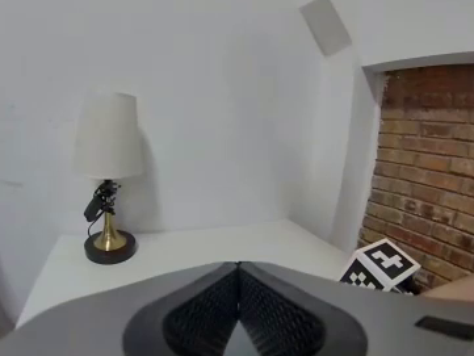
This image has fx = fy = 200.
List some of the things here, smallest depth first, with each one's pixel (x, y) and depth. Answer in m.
1. black and white marker cube: [382, 266]; 0.185 m
2. white table lamp: [108, 142]; 0.359 m

